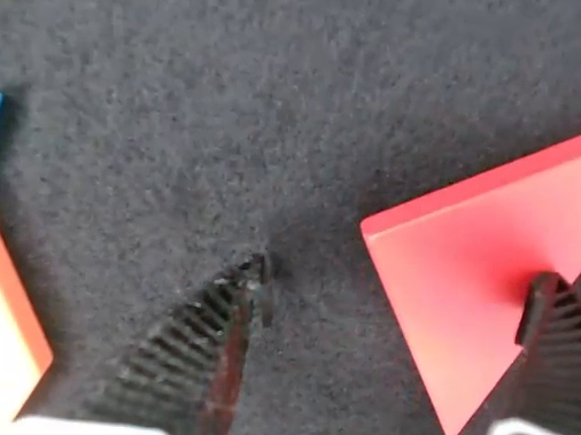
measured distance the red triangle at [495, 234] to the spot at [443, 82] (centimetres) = 3.4
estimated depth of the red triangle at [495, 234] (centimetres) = 11.0
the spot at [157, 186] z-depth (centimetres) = 11.5
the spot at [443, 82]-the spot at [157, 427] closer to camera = spot at [157, 427]
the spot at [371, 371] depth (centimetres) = 13.7
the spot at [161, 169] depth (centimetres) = 11.3
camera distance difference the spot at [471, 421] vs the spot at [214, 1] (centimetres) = 4.4
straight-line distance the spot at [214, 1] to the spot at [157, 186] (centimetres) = 4.1
